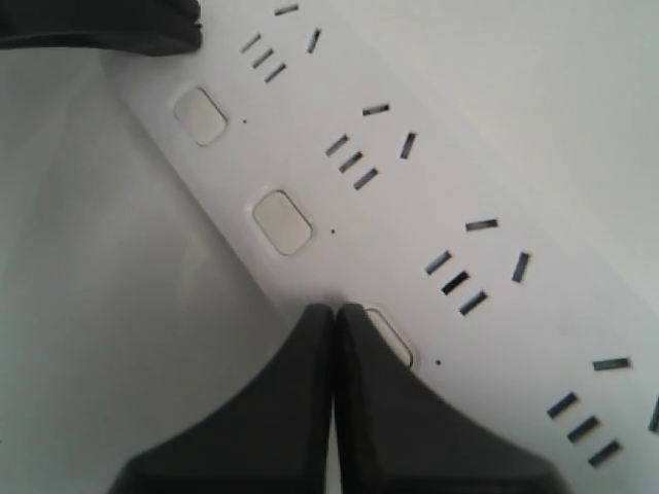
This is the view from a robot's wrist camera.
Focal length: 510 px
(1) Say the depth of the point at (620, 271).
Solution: roughly 128 millimeters
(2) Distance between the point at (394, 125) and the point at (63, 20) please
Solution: roughly 79 millimeters
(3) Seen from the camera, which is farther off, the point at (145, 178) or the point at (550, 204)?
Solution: the point at (145, 178)
